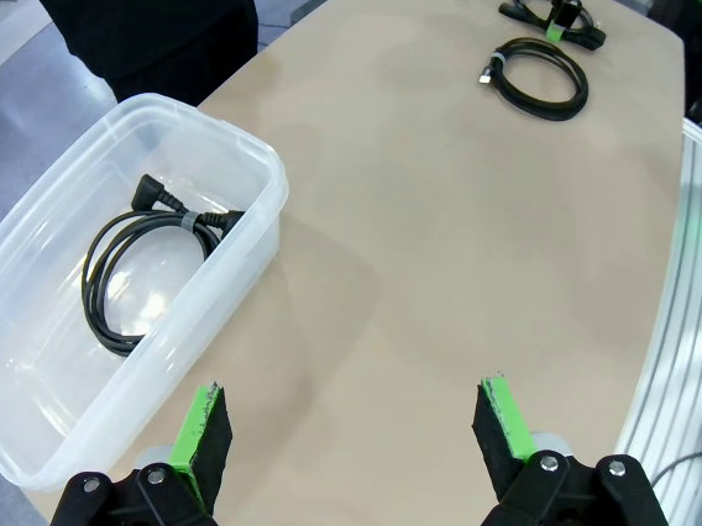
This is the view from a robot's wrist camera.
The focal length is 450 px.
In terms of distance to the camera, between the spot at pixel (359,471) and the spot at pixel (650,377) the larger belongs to the spot at pixel (650,377).
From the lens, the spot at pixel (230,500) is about 32.6 cm away.
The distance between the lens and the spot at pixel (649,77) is 58.0 cm.
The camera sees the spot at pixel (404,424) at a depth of 35.7 cm.
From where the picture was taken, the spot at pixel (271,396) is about 36.8 cm away.
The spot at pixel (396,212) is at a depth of 45.2 cm.
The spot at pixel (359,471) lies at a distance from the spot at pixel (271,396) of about 9.7 cm.
